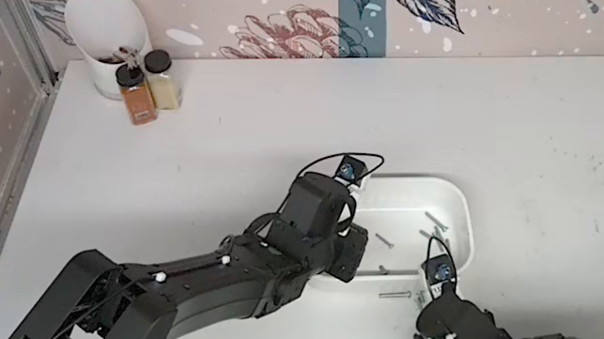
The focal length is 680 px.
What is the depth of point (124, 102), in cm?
112.3
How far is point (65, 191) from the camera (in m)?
1.09
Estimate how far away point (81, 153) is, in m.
1.13
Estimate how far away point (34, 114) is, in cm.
124.7
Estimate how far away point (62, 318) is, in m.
0.50
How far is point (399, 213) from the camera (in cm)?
103.8
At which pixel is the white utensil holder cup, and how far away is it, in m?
(105, 23), 1.129 m
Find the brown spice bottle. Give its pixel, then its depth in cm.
(141, 106), 112.9 cm
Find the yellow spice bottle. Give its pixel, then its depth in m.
(161, 77), 1.122 m
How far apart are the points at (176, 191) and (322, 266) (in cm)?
39.1
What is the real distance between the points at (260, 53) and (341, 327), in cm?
54.4
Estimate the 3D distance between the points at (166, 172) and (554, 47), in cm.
72.9
